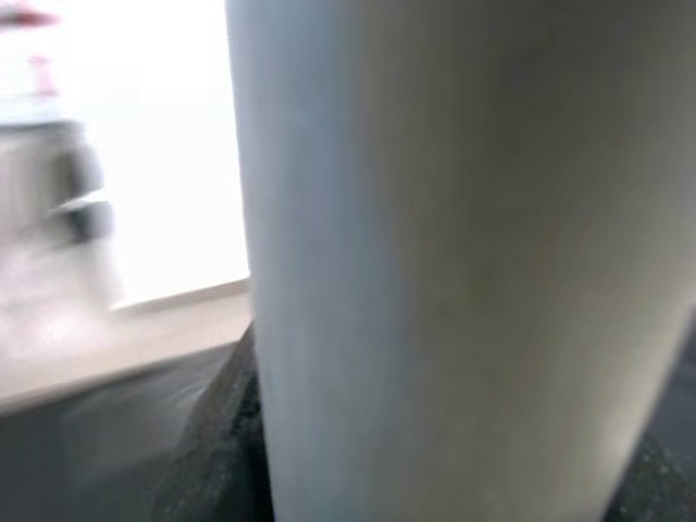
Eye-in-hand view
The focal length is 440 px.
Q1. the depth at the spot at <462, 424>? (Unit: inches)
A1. ~2 inches

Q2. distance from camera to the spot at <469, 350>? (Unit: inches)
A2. ~2 inches

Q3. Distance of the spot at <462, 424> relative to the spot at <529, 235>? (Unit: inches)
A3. ~1 inch

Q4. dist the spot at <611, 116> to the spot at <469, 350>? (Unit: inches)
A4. ~1 inch

